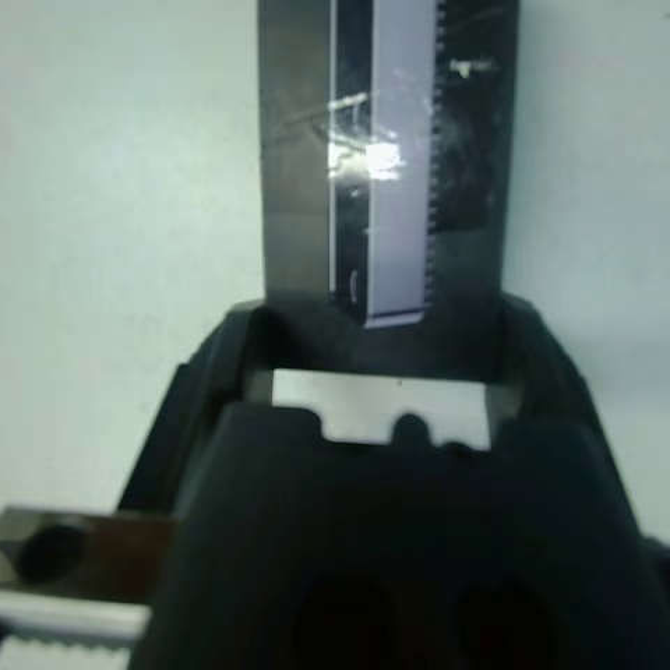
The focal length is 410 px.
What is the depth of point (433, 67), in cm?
8.8
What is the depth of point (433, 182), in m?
0.092
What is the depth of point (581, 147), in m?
0.126
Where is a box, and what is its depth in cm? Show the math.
Pixel: (388, 94)
Endpoints: (263, 190), (507, 190)
Apparent size = 507 - 263 = 244 px
True size ~ 5.7 cm
Depth = focal length * true size / apparent size = 410 * 5.7 / 244 = 9.6 cm
